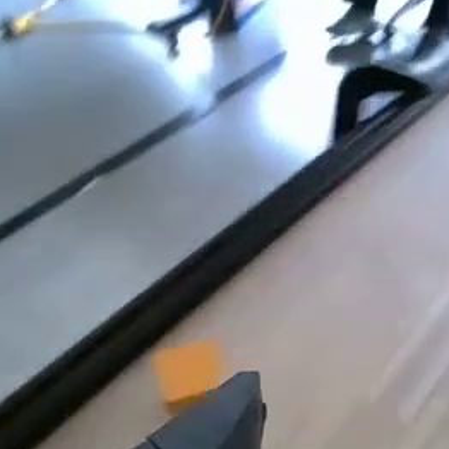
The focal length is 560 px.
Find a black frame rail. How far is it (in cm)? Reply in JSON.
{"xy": [256, 233], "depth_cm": 35.9}
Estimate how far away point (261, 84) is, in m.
2.41
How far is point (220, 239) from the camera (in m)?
0.35
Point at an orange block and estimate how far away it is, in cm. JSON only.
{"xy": [189, 372], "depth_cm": 26.1}
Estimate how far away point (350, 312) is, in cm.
32.9
